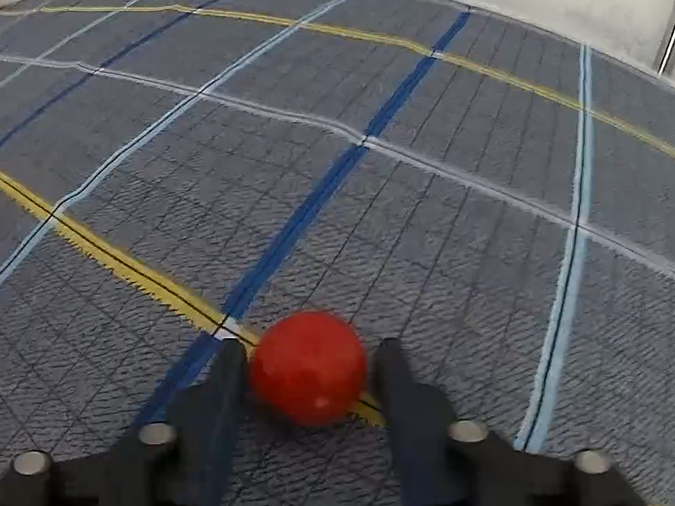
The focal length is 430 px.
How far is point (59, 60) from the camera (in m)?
0.292
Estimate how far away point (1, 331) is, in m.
0.137
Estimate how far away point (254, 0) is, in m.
0.330
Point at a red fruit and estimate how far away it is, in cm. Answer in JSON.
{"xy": [309, 360], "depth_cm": 10.6}
